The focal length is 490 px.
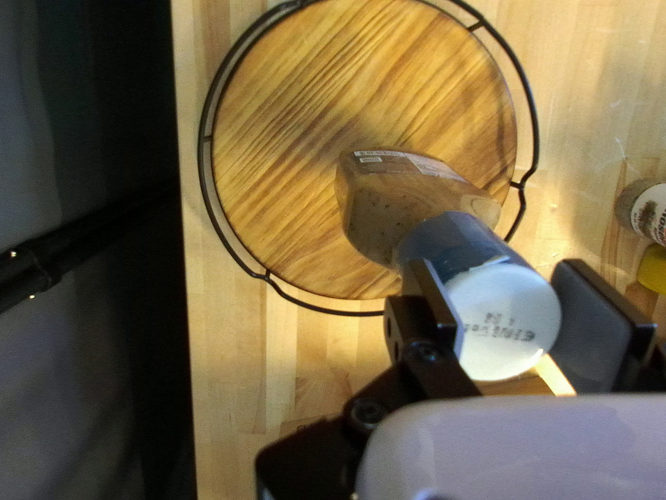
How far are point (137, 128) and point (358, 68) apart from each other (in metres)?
0.436

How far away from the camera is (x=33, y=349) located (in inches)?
17.87

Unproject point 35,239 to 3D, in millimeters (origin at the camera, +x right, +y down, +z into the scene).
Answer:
(-298, -11, 467)

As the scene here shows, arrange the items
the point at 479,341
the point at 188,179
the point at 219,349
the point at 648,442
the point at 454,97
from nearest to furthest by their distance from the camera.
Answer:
the point at 648,442 < the point at 479,341 < the point at 454,97 < the point at 188,179 < the point at 219,349

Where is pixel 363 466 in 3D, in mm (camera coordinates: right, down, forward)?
(5, 34, 76)

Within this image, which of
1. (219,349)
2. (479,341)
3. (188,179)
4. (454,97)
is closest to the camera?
(479,341)

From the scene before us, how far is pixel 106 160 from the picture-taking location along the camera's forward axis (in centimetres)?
59.5

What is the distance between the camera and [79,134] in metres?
0.530

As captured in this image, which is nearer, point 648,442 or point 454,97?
point 648,442

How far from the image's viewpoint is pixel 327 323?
1.460ft

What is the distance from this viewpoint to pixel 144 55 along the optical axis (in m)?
0.680

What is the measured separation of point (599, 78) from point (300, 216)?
24.8 cm

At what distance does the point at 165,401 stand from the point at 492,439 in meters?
0.813

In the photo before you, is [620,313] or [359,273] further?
[359,273]

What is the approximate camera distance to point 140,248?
2.257 ft

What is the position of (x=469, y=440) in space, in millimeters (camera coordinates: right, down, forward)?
(21, 29, 75)

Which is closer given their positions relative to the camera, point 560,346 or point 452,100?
point 560,346

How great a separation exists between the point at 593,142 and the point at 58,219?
1.682 ft

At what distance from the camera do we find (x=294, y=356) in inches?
17.90

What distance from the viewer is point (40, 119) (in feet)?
1.508

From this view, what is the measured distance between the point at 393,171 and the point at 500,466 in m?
0.192

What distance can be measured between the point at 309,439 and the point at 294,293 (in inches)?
13.25

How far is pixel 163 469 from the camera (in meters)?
0.788
